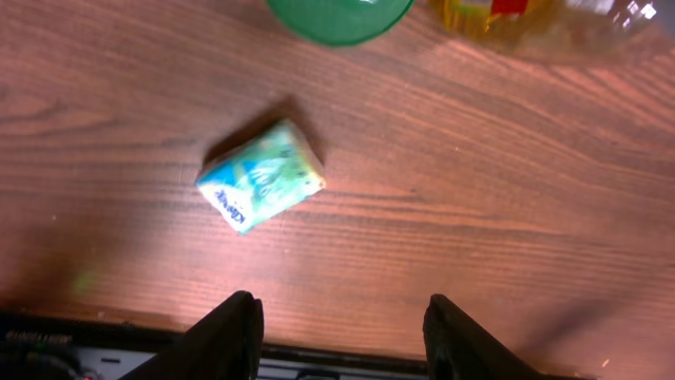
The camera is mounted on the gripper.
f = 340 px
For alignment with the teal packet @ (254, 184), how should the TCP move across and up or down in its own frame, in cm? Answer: Left 5.4 cm, down 2.2 cm
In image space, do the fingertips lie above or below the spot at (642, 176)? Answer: Below
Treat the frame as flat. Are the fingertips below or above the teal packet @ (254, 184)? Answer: Below
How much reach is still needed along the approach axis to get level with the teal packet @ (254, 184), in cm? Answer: 13.2 cm
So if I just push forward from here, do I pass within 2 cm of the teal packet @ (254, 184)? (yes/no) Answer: No
